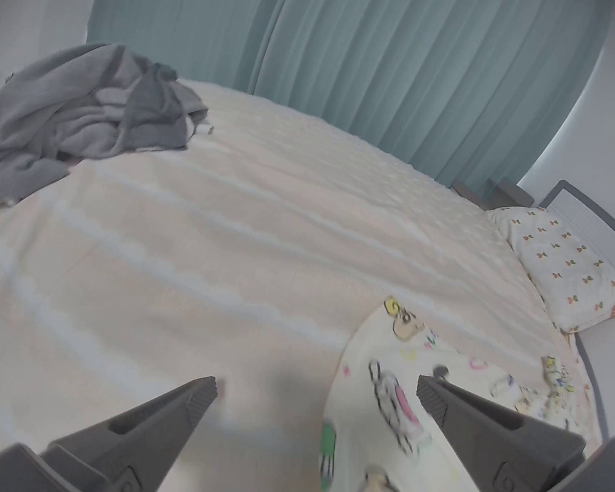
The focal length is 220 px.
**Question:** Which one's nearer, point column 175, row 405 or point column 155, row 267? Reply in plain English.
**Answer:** Point column 175, row 405 is closer to the camera.

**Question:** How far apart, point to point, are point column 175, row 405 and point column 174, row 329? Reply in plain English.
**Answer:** I get 67 mm.

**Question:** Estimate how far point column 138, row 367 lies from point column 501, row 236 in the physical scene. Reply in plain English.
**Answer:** About 1055 mm.

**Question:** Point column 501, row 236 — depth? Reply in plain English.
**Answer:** Close to 677 mm.

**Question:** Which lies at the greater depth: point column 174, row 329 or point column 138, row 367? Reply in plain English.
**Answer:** point column 174, row 329

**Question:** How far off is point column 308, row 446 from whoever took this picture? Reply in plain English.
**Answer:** 86 mm from the camera.

